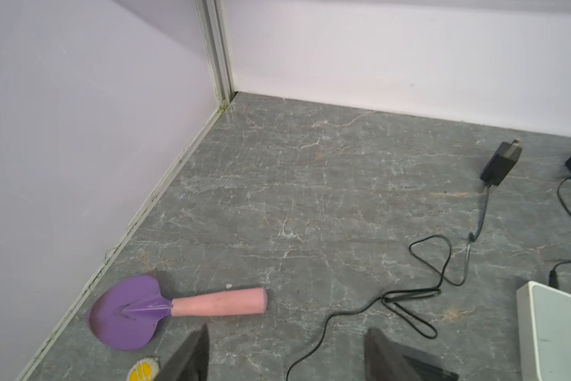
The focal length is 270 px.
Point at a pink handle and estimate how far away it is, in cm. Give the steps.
Location: (236, 302)
Edge pixels: (171, 309), (267, 299)
Apparent size = sqrt((267 - 171)^2 + (309 - 299)^2) = 97 px
Actual size ≈ 10.3 cm
Depth = focal length * actual size / apparent size = 270 * 10.3 / 97 = 28.7 cm
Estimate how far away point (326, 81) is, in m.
0.55
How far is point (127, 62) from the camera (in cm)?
38.8
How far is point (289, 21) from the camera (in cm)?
50.1
